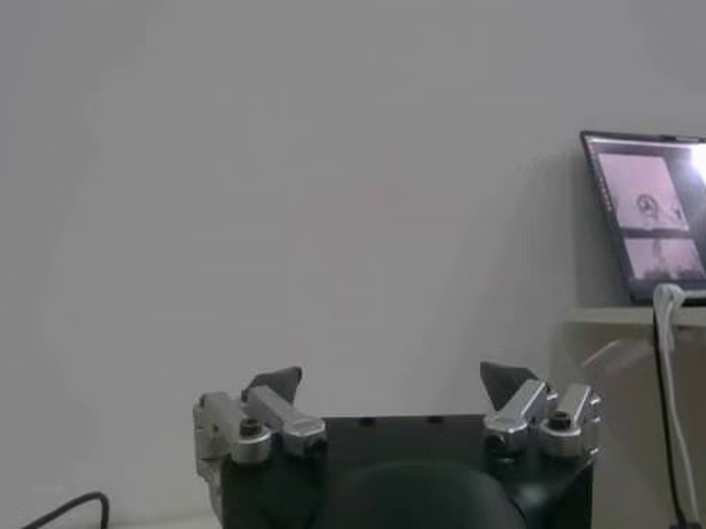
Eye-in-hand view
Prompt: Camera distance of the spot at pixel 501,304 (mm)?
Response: 646 millimetres.

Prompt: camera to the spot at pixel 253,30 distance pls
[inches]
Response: 24.8 inches.

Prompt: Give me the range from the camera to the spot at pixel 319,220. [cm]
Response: 61.7 centimetres.

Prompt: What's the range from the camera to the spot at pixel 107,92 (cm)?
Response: 58.8 centimetres.

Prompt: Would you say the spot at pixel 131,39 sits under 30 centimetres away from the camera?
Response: No.

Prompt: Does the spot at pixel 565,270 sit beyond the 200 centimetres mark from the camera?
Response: No.

